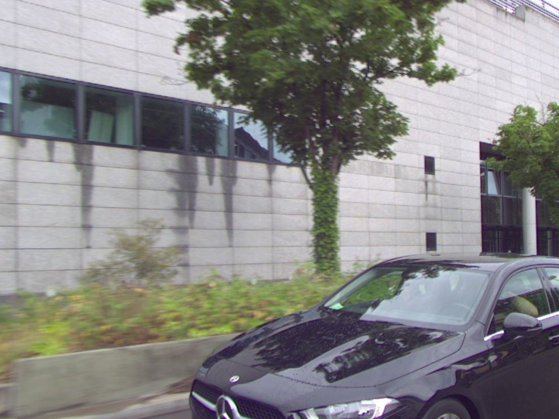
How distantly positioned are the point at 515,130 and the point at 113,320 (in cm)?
1814

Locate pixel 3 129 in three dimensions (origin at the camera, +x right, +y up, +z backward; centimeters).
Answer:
(-633, 177, -1325)

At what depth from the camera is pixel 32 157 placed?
13588 millimetres

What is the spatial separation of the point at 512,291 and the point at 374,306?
1.09 metres

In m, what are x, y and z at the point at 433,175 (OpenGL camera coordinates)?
(6.31, 1.34, -23.14)

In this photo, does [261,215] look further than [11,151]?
Yes

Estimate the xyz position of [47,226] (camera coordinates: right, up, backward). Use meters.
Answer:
(-5.53, -0.40, -13.67)

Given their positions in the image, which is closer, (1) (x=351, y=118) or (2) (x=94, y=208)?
(1) (x=351, y=118)

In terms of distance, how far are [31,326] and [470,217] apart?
71.2 feet

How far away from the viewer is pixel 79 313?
536 cm

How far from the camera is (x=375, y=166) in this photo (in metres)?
21.0

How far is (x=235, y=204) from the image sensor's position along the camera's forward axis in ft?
56.1

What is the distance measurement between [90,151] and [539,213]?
23.9 metres

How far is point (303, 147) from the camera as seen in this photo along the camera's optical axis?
1302cm

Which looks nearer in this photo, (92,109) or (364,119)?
(364,119)

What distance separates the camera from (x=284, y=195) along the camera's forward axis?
59.9 ft

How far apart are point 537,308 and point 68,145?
12360 millimetres

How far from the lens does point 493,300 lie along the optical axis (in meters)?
3.87

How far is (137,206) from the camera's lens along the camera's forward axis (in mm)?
15133

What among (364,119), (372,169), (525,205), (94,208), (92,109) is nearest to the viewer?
(364,119)

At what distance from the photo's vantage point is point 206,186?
16485 mm

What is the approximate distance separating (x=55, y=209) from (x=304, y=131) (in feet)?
20.7

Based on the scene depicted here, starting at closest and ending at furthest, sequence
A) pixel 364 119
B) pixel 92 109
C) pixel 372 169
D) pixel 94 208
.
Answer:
pixel 364 119
pixel 94 208
pixel 92 109
pixel 372 169
